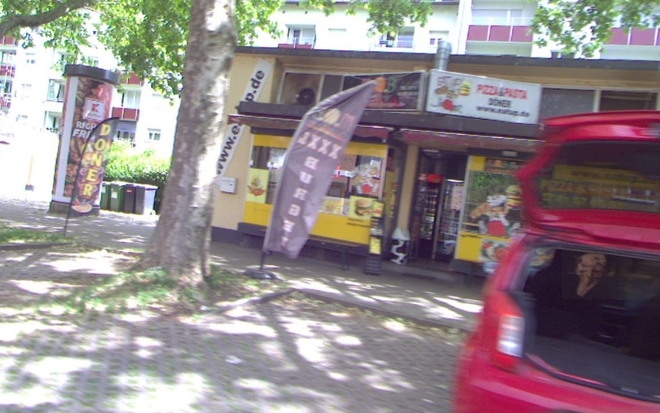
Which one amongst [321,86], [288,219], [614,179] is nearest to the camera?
[614,179]

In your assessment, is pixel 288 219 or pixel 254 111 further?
pixel 254 111

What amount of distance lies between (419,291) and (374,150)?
2990 millimetres

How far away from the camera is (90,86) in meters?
16.1

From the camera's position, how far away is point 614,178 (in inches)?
117

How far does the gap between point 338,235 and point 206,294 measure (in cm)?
487

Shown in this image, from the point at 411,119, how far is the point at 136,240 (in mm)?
5954

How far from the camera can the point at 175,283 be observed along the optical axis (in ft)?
22.1

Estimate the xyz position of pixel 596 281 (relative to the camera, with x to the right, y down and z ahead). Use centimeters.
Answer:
(212, 58, 484)

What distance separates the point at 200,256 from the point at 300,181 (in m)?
2.05

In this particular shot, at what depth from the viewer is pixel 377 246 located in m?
10.8

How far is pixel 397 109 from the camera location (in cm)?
1092

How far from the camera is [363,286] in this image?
926cm

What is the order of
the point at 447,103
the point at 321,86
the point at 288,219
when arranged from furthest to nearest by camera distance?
the point at 321,86 > the point at 447,103 > the point at 288,219

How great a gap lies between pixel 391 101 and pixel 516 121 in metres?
2.25

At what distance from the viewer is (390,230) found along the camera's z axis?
39.1 feet

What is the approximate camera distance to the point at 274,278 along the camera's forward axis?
27.0ft

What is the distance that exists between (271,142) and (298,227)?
4.24m

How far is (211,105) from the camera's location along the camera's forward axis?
6880 mm

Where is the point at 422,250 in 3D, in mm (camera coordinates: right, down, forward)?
(2272, 1063, 14614)

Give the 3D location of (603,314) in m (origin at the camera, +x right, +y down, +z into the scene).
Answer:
(1.77, 0.68, 3.94)

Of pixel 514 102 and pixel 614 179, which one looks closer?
pixel 614 179

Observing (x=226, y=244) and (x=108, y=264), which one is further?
(x=226, y=244)
